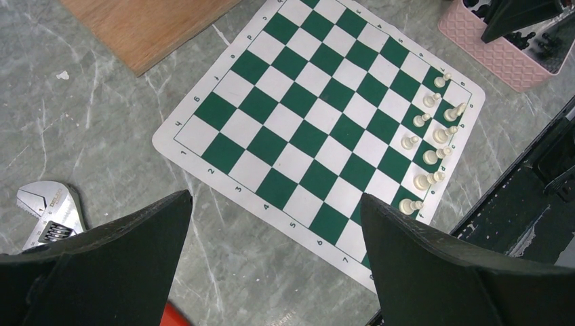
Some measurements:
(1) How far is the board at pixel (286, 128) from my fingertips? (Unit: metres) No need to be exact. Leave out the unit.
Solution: 0.22
